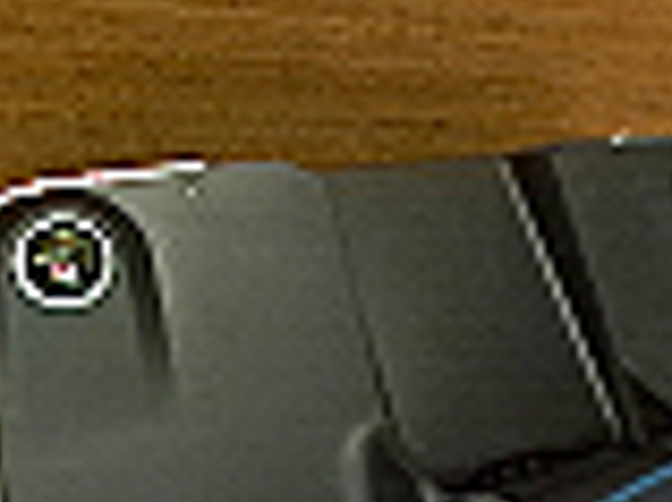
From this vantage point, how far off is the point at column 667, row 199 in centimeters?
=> 61.9cm
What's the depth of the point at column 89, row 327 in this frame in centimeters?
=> 45.2cm
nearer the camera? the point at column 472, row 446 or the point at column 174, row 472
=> the point at column 174, row 472
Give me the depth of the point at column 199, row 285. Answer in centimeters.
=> 47.8cm
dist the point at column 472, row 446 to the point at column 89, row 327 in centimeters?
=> 25.9cm
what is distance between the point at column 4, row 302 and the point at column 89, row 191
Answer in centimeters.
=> 8.0cm
